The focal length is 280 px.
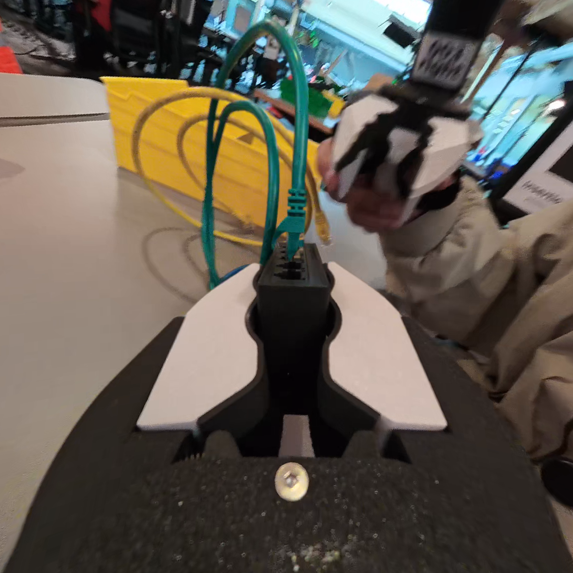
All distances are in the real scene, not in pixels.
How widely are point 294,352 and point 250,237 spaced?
30.9 centimetres

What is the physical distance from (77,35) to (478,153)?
17.307 feet

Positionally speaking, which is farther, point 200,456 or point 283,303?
point 283,303

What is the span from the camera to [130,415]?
65mm

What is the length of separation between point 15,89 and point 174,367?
650 millimetres

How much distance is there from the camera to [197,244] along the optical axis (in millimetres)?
332

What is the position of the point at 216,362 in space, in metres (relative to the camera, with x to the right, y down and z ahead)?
(-0.019, 0.021, 0.077)

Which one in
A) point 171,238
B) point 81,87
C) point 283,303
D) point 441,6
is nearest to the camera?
point 283,303

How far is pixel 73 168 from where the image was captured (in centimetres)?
35.5

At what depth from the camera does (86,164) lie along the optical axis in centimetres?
37.5

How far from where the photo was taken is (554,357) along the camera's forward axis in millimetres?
276

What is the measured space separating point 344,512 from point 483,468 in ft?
0.10

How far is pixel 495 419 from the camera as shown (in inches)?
2.40

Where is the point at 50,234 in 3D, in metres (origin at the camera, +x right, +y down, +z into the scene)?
(-0.218, -0.048, 0.264)

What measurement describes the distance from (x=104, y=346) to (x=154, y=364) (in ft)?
0.52

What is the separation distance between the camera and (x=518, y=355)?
31.6 cm

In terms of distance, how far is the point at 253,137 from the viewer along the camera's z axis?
0.51m

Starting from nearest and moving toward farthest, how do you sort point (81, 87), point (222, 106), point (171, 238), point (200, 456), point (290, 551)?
point (290, 551) < point (200, 456) < point (171, 238) < point (222, 106) < point (81, 87)

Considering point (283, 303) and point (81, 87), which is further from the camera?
point (81, 87)

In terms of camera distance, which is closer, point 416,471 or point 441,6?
point 416,471

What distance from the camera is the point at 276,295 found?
8.9 cm

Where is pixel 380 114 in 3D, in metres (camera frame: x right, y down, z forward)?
(0.062, -0.112, 0.180)

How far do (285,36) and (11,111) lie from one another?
1.680ft
